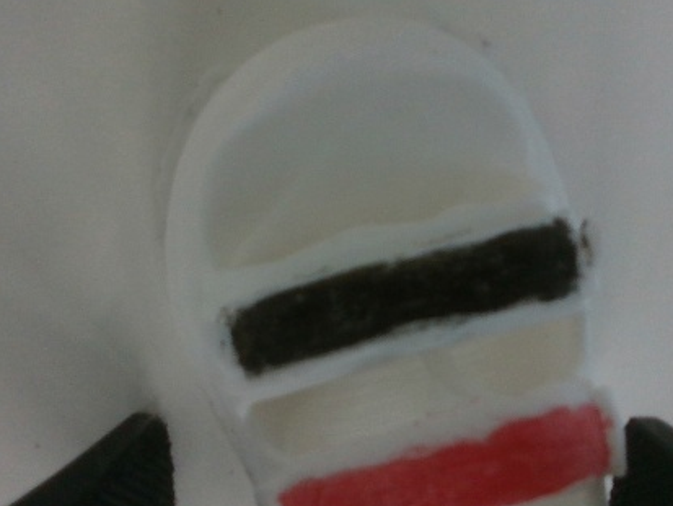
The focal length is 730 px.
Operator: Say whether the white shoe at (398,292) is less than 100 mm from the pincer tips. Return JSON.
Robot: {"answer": true}
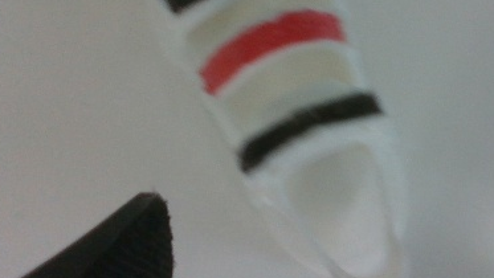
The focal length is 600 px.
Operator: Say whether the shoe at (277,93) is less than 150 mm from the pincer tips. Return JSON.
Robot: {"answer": true}
